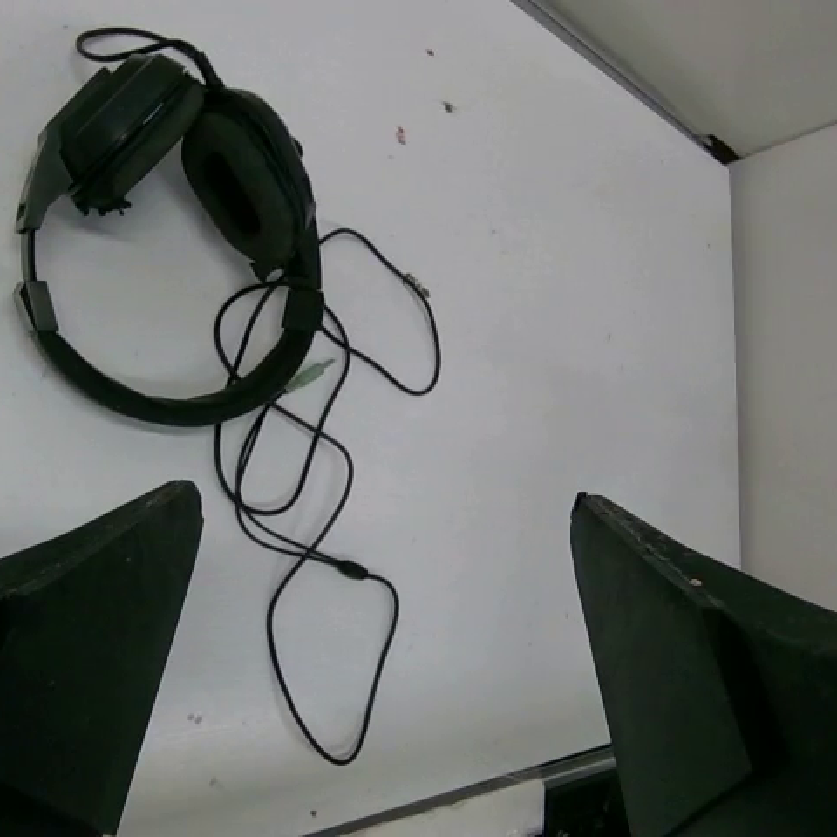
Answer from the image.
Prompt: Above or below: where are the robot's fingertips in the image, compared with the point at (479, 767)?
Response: above

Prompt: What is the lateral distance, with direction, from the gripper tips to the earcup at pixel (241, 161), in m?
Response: 0.082 meters left

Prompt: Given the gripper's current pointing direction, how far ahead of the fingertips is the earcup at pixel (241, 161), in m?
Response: roughly 0.244 meters

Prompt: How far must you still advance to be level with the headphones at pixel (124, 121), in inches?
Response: roughly 9.0 inches

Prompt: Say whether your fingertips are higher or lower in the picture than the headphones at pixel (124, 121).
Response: lower

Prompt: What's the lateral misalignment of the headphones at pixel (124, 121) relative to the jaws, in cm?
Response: 13.0 centimeters left

